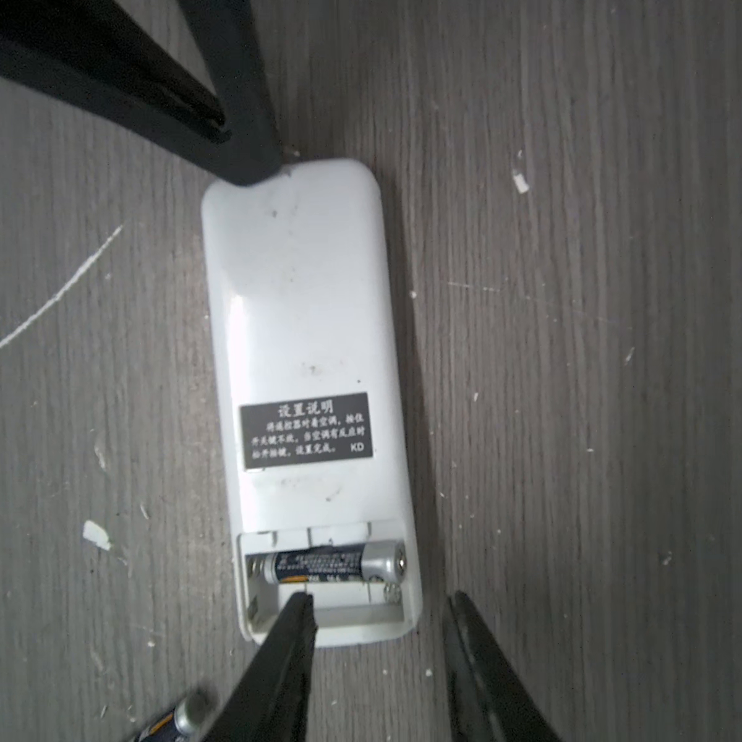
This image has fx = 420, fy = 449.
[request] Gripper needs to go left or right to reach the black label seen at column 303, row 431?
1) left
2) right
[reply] 1
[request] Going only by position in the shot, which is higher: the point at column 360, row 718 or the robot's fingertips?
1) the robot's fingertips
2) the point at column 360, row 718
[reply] 1
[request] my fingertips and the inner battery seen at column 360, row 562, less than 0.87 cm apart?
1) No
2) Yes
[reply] 1
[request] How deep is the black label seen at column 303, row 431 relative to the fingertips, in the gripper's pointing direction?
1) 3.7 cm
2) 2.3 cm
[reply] 1
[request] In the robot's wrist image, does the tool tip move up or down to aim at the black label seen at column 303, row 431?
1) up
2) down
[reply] 1
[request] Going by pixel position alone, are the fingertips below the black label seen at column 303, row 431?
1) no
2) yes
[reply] 2
